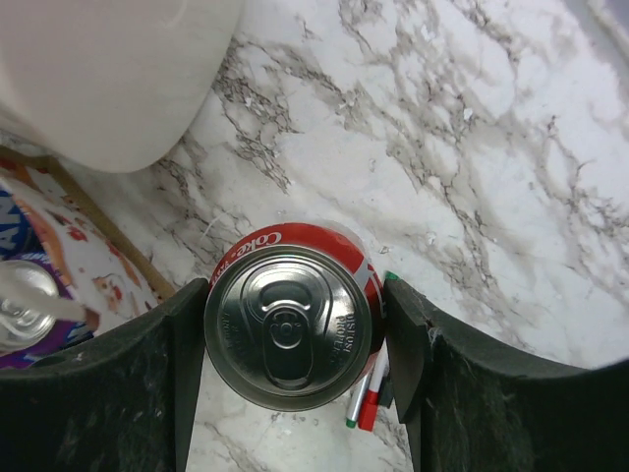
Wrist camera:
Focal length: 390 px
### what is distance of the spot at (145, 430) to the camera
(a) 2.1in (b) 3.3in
b

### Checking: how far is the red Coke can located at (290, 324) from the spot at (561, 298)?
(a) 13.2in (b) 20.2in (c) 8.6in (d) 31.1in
a

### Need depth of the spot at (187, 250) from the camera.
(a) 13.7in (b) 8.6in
a

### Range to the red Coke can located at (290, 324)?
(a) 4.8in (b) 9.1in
a

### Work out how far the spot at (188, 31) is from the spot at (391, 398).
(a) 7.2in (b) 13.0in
b

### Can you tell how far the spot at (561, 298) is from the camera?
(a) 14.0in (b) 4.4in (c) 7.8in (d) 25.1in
a

